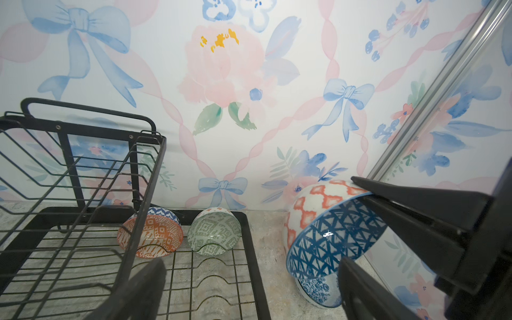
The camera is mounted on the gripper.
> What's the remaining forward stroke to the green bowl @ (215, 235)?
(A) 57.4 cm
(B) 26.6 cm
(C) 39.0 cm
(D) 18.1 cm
(B)
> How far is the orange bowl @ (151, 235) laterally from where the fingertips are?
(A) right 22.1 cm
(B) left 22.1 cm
(B)
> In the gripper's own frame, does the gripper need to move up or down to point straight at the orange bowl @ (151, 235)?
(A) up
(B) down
(B)
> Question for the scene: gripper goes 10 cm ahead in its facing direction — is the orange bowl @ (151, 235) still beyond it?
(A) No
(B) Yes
(B)
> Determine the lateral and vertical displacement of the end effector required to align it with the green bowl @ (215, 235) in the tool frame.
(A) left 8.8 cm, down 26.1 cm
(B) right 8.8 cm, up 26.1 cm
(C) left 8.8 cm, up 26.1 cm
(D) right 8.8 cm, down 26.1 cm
(A)
